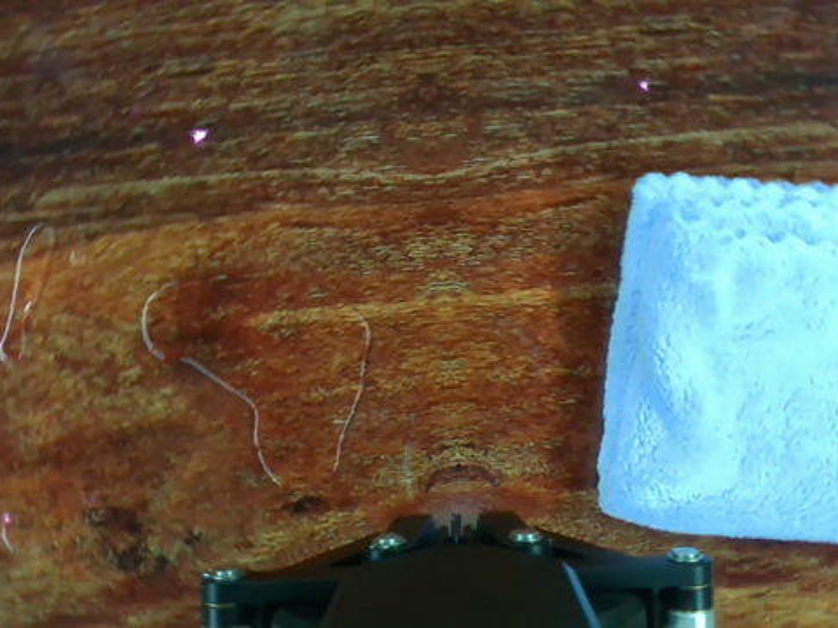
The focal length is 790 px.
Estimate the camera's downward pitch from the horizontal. 86°
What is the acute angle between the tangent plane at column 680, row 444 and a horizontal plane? 9°
